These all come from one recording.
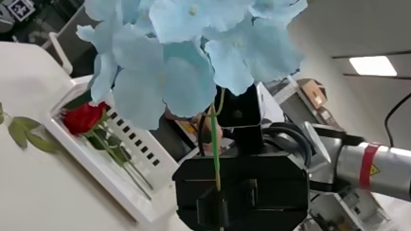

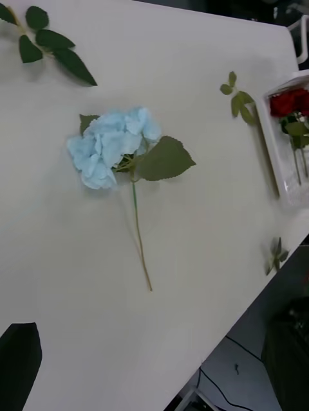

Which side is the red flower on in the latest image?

Right

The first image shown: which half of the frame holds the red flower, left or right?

Left

